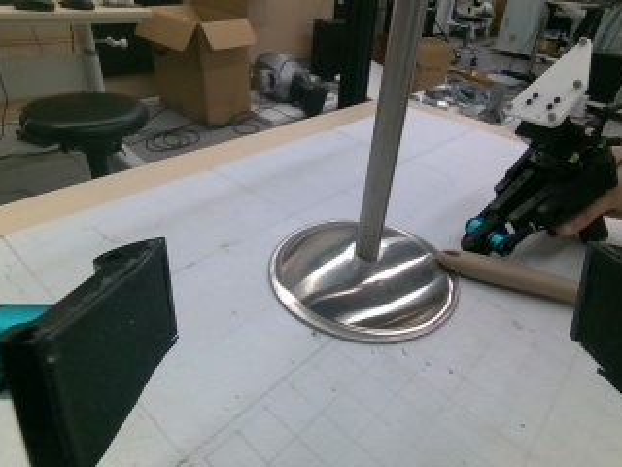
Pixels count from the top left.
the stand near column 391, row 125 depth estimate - 10.2 inches
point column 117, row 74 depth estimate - 94.4 inches
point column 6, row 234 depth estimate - 14.0 inches
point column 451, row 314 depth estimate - 11.9 inches
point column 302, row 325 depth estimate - 11.3 inches
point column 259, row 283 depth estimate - 12.7 inches
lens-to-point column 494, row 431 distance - 9.0 inches
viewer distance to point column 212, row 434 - 8.7 inches
